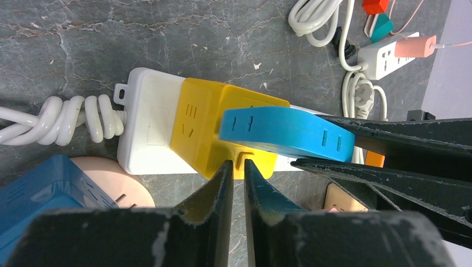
Question: From the camera's perspective, if the gripper moves sideways to knock the long white power strip near (147, 119) aside, is the gripper side closest to the long white power strip near (147, 119) its right or left?
Answer: left

Question: If this photo were flipped vertically, which side of the chunky yellow plastic plug block near (201, 130) would the dark-blue cube adapter near (39, 186) appear on, left or right?
Answer: left

Question: To put a marker next to the long white power strip near (147, 119) on the side nearest the dark-blue cube adapter near (39, 186), should it go on the right or left of the long white power strip near (147, 119) in the photo?
Answer: left

Question: Which side of the photo, top or bottom, should a crop start from so that the pale pink disc near (119, 186) disappears before the long white power strip near (147, 119)?
Answer: bottom

Question: First claim: the dark-blue cube adapter near (39, 186) is not nearer the camera than the pale pink disc near (119, 186). Second claim: the pale pink disc near (119, 186) is not nearer the camera than the dark-blue cube adapter near (39, 186). Which is mistaken, the second claim or the first claim?
Answer: the first claim

Question: If the chunky yellow plastic plug block near (201, 130) were turned to face away from the pale pink disc near (119, 186), which way would it face in the image, right or left?
Answer: right

